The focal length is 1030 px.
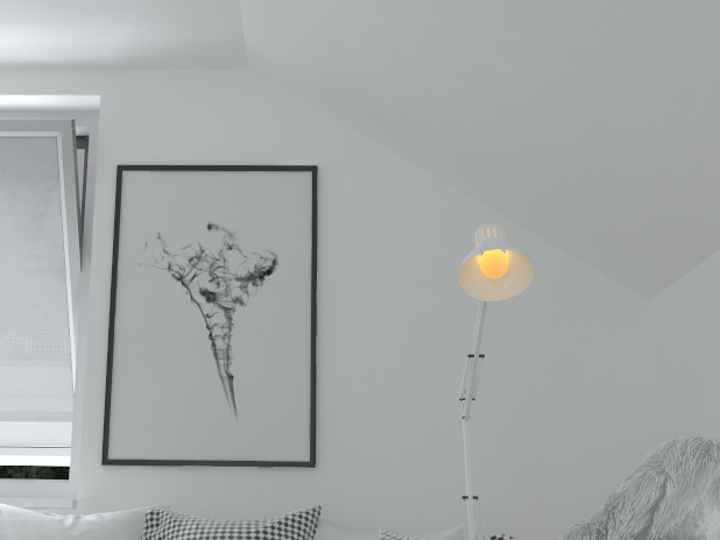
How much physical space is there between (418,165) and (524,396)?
2.93 ft

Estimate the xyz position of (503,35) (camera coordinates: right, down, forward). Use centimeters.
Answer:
(36, -59, 267)

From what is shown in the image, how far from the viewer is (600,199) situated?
3.18 metres

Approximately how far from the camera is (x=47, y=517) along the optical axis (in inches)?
118

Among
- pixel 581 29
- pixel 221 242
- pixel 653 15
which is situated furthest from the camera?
pixel 221 242

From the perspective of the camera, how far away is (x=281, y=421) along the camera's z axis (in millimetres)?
3470

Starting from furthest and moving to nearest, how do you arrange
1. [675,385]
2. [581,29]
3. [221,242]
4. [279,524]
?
[221,242]
[675,385]
[279,524]
[581,29]

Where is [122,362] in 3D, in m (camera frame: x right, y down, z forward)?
(-0.82, 0.32, 3.50)

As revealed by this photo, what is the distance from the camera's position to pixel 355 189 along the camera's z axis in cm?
371

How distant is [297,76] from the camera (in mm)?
3617

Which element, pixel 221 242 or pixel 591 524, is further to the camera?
pixel 221 242

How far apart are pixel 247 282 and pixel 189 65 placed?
84 cm

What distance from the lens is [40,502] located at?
3.30 m

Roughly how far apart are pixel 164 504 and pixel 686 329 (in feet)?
5.80

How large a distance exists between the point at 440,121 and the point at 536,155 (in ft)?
1.11

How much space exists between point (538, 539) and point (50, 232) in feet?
6.63

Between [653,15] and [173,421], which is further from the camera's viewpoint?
[173,421]

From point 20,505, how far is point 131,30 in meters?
1.64

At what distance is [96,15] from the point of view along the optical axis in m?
3.41

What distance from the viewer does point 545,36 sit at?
257cm

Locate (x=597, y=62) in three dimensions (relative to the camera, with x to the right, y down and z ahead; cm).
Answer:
(56, -50, 255)

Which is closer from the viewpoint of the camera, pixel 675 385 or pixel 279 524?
pixel 279 524

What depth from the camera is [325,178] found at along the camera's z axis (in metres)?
3.71
